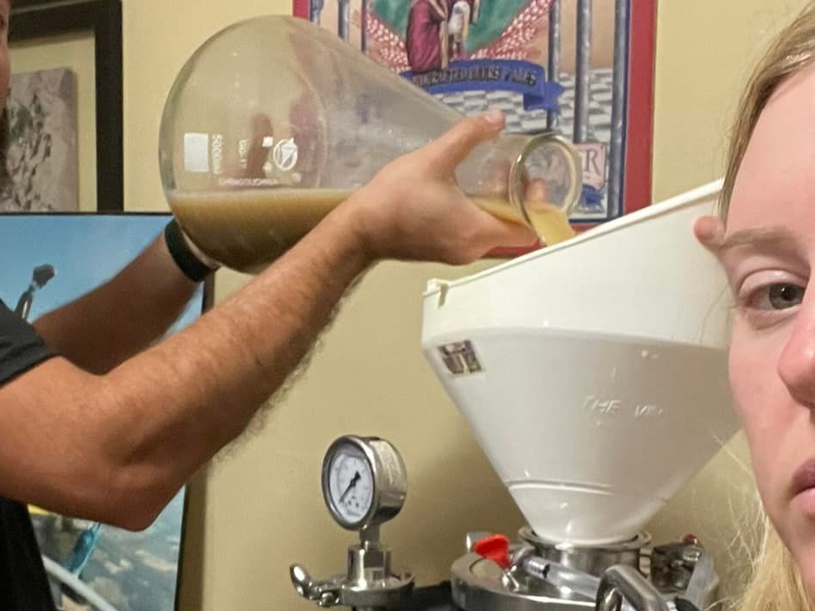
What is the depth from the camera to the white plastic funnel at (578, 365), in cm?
99.1
